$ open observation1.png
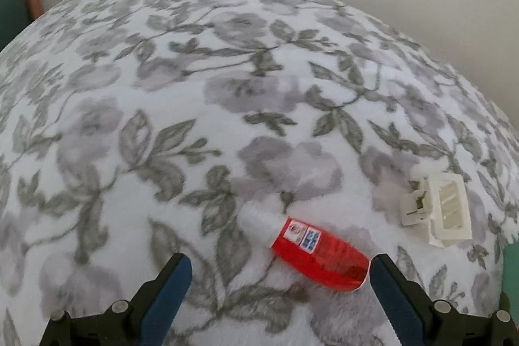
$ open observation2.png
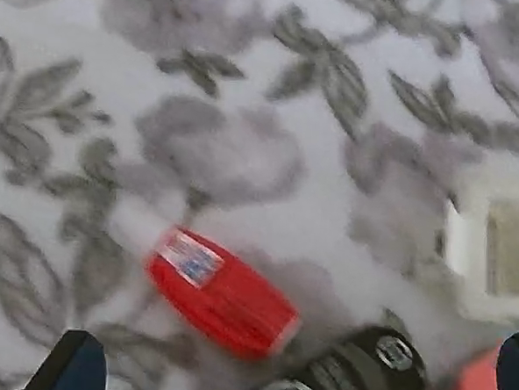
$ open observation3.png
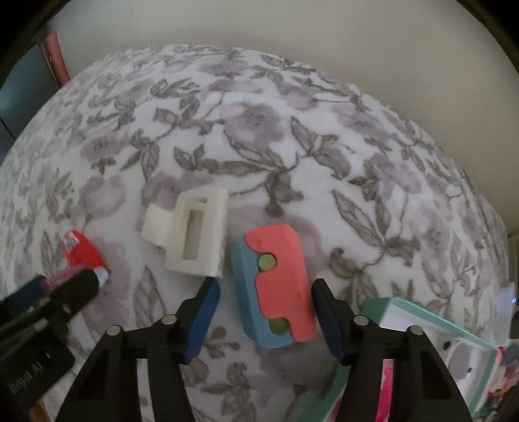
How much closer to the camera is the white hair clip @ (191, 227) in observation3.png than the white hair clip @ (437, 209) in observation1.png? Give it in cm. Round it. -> 3 cm
